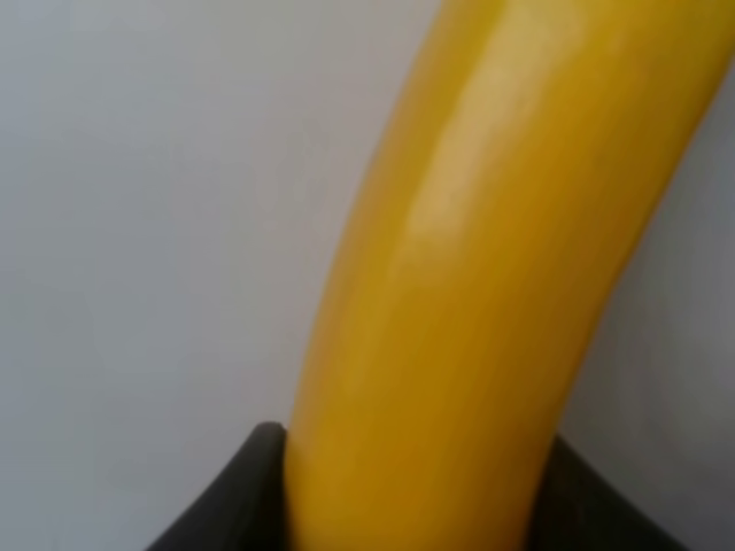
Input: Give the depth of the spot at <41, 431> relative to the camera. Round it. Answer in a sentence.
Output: The distance from the camera to the spot at <41, 431> is 7in.
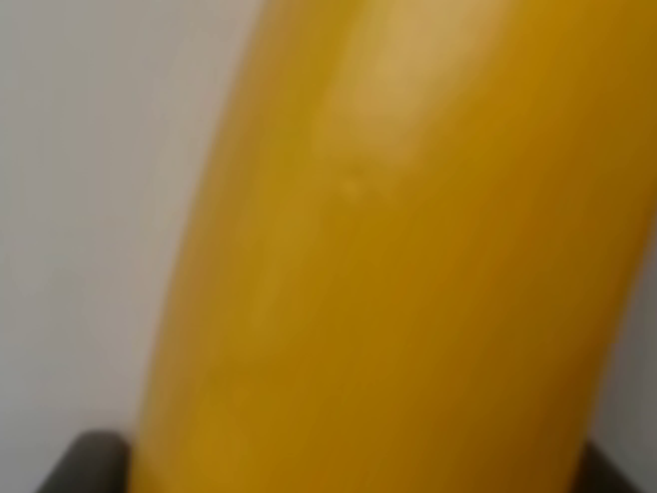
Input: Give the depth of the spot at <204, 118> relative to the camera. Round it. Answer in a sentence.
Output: The distance from the camera to the spot at <204, 118> is 5in.
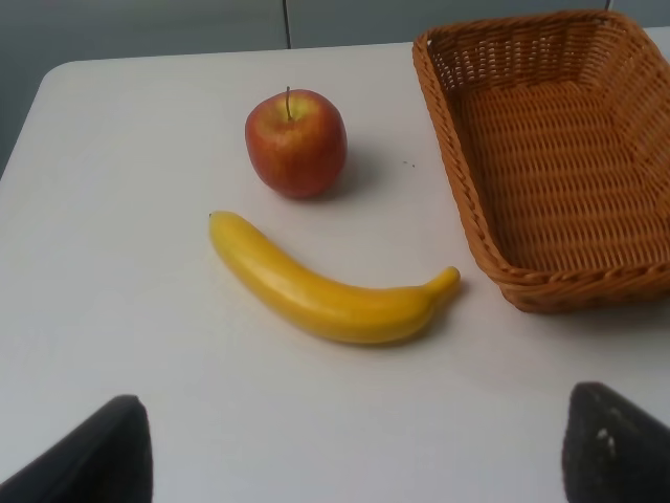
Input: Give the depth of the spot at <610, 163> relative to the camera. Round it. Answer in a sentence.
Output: The distance from the camera to the spot at <610, 163> is 20in.
